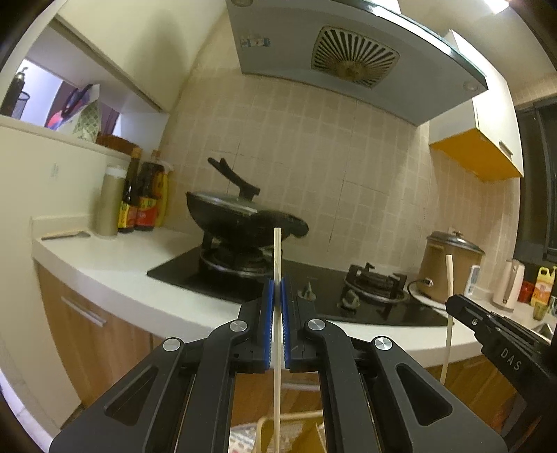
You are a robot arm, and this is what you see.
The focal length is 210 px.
1. what is distance of the spot at pixel (363, 369) to the camera
In metres, please. Leave out the unit.
0.063
2. What's the distance to the spot at pixel (220, 217) from the camera position? In metres, please. Leave out the unit.
0.451
3. From this vantage point, how far off is the spot at pixel (212, 242)? In metres, please. Leave out the unit.
0.593
4. The spot at pixel (160, 183) and the spot at pixel (407, 198): which one is nearer to the camera?
spot at pixel (160, 183)
5. How far is the spot at pixel (379, 111) from where the picture was taken? In metres, please. Leave out the unit.
0.812
6. depth from camera for the spot at pixel (426, 163)
In metres, please. Leave out the unit.
0.839
7. How far off is the spot at pixel (426, 163) from the spot at pixel (160, 183)? In metres, please. Leave out the unit.
1.204
8. Taking depth into account, what's the distance between the spot at pixel (220, 217) and the spot at pixel (407, 198)? In metres, please. Leave out the unit.
0.834
